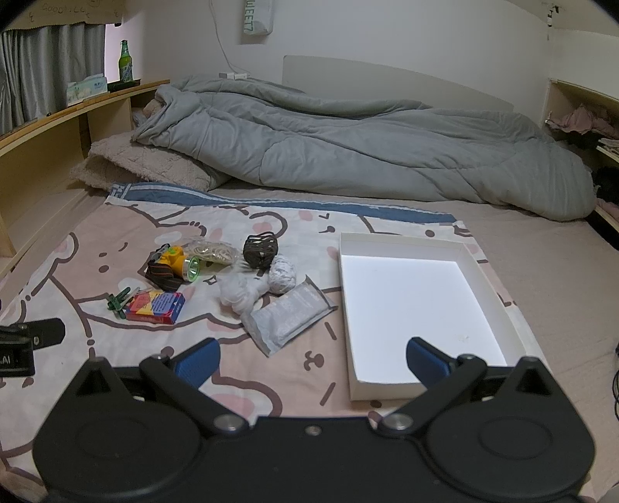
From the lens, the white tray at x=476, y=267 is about 50 cm away.
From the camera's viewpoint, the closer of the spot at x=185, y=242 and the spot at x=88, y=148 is the spot at x=185, y=242.
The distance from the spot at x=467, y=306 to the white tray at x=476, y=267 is 8 cm.
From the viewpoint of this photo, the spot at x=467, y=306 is 47 cm away.
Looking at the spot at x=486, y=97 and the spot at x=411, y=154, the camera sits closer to the spot at x=411, y=154.
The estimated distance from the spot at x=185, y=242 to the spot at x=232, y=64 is 98 cm.
